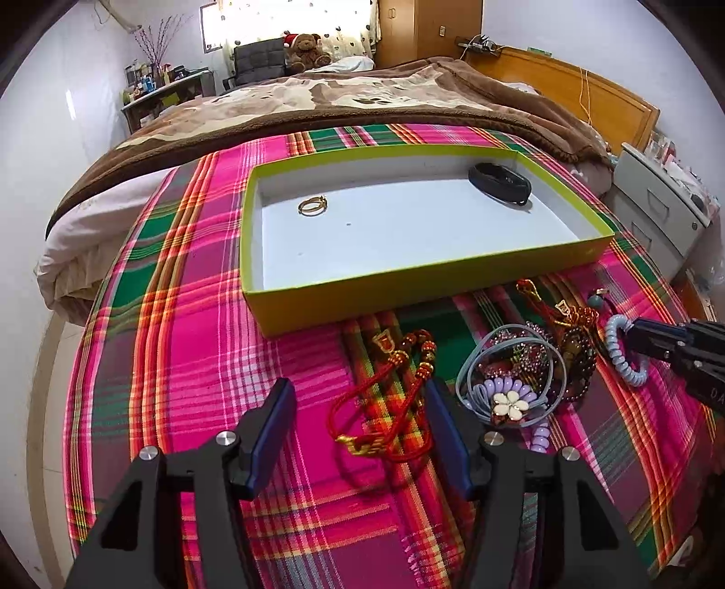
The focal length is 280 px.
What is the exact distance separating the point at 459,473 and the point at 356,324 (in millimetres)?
91

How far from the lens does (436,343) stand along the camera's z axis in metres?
0.137

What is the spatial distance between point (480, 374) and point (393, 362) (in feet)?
0.141

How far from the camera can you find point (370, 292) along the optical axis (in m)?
0.128

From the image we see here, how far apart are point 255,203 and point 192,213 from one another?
84 millimetres

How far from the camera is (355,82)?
3.331 ft

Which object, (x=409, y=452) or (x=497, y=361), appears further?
(x=497, y=361)

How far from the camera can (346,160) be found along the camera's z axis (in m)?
0.215

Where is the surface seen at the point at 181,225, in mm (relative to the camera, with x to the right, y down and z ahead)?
(-158, -77, 204)

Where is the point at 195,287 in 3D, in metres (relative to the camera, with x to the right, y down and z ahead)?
(-0.107, -0.016, 0.160)

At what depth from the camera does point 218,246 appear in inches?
7.26

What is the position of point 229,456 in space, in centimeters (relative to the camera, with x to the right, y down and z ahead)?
(-3.8, 4.3, 6.9)

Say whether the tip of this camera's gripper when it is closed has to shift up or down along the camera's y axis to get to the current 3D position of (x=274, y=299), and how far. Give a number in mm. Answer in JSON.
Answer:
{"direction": "up", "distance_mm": 40}

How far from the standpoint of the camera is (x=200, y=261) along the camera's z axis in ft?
0.574

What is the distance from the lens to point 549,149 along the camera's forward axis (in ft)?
1.645

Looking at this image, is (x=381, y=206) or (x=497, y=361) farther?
(x=381, y=206)

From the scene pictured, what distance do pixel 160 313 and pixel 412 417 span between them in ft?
0.527

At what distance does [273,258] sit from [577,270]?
23.0 centimetres

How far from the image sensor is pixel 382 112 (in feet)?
1.444

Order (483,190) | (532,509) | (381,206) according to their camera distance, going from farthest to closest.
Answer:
(483,190) > (381,206) > (532,509)

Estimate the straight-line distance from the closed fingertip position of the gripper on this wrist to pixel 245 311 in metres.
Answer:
0.074

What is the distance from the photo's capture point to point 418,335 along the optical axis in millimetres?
140

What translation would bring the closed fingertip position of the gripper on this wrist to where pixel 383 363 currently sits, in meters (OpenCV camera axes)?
(0.012, -0.010, 0.000)

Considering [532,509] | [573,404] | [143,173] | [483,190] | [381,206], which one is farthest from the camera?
[143,173]

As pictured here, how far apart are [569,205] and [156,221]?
1.312ft

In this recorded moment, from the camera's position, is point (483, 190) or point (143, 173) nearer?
point (483, 190)

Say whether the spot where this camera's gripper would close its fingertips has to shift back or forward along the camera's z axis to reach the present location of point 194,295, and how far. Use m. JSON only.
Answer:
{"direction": "forward", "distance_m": 0.026}
